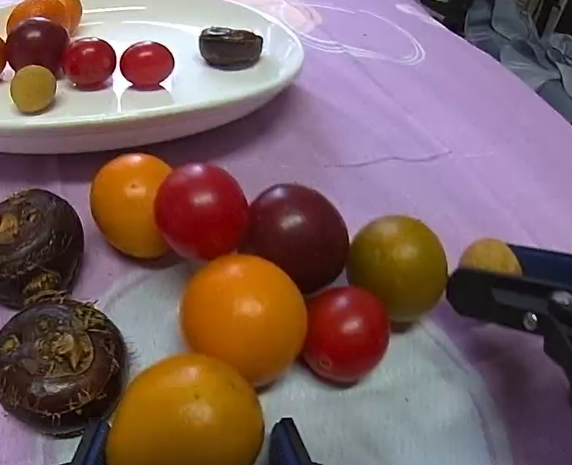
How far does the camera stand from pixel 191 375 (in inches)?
3.87

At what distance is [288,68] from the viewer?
238 mm

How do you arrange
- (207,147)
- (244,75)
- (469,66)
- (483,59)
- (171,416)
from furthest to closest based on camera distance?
(483,59)
(469,66)
(244,75)
(207,147)
(171,416)

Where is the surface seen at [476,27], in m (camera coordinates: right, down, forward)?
(0.521, -0.552, 1.028)

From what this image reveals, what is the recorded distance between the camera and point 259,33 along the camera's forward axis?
30.6 cm

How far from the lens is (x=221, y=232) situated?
132mm

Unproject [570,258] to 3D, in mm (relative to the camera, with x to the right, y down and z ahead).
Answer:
(115, 4, 155)

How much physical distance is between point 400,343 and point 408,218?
4.6 cm

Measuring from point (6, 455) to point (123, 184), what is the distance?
0.096 m

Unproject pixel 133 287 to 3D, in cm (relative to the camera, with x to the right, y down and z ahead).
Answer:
(-5.3, 1.9, 15.0)

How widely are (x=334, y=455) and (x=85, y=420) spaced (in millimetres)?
74

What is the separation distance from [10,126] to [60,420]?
0.117 metres

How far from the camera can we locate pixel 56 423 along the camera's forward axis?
0.096 meters

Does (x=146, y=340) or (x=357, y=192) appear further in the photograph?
(x=357, y=192)

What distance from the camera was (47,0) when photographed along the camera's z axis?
0.249m

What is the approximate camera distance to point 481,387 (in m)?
0.156

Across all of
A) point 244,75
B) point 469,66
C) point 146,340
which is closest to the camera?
point 146,340

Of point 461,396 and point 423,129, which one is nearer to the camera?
point 461,396

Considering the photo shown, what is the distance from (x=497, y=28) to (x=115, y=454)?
4.204 ft

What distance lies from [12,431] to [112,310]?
0.176ft

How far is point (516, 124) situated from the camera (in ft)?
1.177

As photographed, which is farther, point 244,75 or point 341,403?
point 244,75

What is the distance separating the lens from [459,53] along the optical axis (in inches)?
18.11
